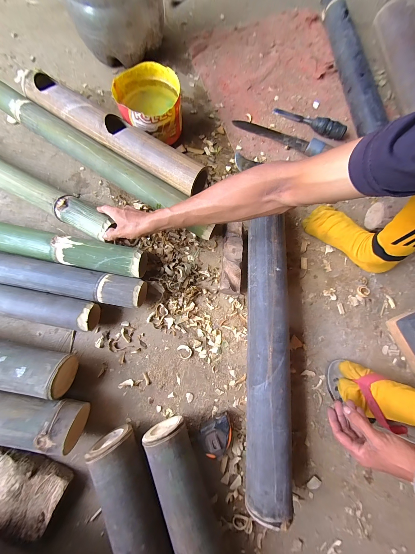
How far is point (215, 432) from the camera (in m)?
0.39
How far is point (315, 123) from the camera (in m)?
0.56
